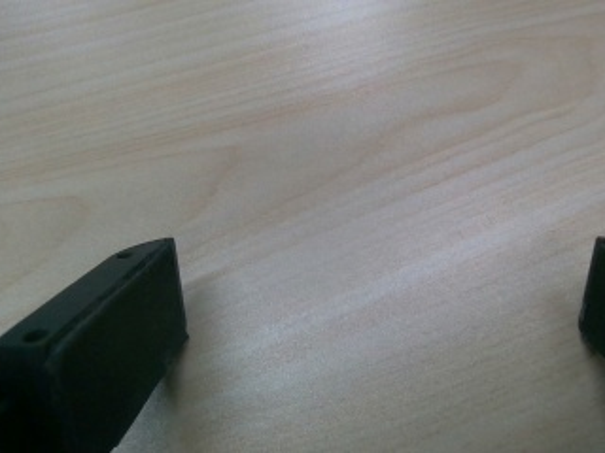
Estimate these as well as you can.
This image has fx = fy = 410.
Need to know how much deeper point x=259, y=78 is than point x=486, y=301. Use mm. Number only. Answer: 35
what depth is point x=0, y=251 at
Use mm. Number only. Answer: 118
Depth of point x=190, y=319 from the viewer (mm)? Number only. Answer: 107
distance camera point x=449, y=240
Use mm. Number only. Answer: 112
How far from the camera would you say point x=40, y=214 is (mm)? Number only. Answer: 122
